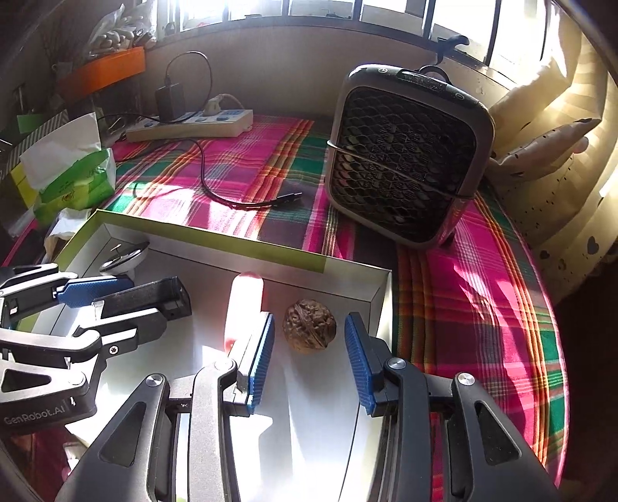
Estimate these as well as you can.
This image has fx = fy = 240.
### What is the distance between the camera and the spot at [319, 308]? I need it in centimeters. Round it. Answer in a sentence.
From the viewpoint of this photo, the spot at [319, 308] is 12 centimeters away.

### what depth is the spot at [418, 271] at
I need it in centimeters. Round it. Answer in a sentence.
The spot at [418, 271] is at a depth of 18 centimeters.

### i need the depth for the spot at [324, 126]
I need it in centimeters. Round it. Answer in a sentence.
Measured from the camera, the spot at [324, 126] is 37 centimeters away.

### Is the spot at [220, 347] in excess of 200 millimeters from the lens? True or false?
false

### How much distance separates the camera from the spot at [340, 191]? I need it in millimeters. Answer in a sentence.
The camera sees the spot at [340, 191] at a depth of 186 millimeters.

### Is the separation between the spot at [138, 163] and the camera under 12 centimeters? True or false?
false

